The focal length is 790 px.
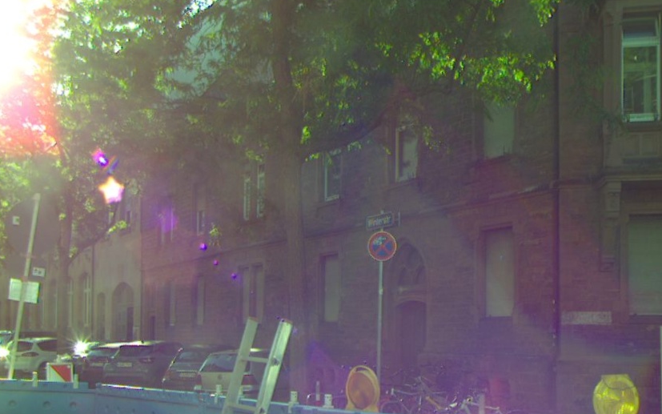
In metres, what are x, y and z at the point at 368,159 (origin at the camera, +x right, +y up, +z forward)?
(1.02, 1.24, 22.61)

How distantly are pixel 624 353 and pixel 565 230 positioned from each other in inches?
104

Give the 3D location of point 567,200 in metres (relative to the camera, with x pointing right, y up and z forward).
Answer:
(4.79, 0.09, 16.72)

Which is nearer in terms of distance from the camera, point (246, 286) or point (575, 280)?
point (575, 280)

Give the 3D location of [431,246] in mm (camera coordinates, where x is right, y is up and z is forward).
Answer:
(2485, -978, 20169)

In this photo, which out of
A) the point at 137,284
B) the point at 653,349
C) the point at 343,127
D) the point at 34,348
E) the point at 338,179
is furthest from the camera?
the point at 137,284

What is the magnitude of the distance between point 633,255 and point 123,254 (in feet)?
90.5

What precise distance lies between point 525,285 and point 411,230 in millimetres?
4004

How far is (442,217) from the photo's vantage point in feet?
65.1

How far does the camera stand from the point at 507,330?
1774cm

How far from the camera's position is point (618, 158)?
52.0 ft

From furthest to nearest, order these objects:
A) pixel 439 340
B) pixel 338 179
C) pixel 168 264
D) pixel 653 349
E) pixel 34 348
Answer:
pixel 168 264 > pixel 34 348 > pixel 338 179 > pixel 439 340 > pixel 653 349

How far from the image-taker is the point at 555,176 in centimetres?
1677

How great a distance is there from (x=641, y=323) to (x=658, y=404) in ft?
5.95

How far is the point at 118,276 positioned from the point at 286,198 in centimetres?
2605

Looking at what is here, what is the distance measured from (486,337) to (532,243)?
2.38 meters

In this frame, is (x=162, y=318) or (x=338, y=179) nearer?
(x=338, y=179)

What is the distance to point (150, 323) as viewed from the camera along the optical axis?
3612cm

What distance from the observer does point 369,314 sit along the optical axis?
873 inches

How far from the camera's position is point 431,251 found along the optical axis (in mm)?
20072

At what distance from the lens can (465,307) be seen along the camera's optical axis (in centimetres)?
1886

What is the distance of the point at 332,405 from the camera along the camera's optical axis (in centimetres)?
427

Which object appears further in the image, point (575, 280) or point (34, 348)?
point (34, 348)
